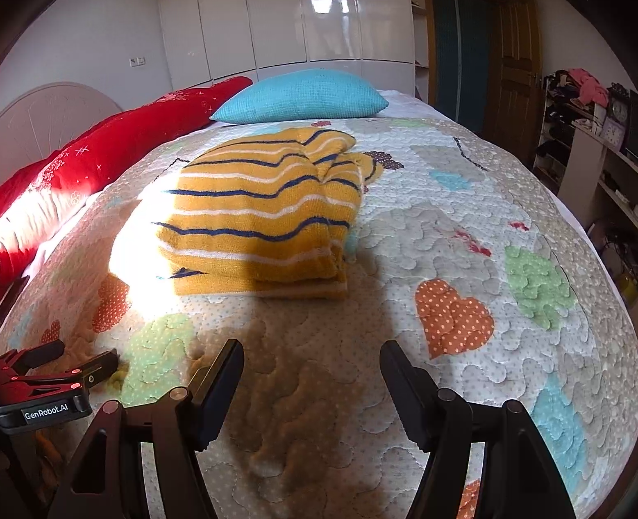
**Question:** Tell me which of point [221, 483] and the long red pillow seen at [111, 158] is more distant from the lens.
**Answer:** Looks like the long red pillow seen at [111, 158].

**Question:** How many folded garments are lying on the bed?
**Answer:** Just one.

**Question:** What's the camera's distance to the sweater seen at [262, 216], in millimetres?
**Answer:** 174 mm from the camera.

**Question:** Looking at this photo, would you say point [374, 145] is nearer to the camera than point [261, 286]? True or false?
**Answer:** false

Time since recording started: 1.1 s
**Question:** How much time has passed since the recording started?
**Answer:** 1.1 seconds have passed since the recording started.

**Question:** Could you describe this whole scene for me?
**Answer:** A bedroom is seen from above a bed covered with a quilted, heart-patterned bedspread, with pillows and a folded striped garment on it. Black gripper arms reach in from the bottom edge. Pale cabinets, a wooden door and cluttered shelves are in the background.

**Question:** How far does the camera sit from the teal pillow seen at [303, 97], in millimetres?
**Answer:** Depth: 509 mm.

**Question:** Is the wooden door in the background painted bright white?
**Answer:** No, the wooden door is brown.

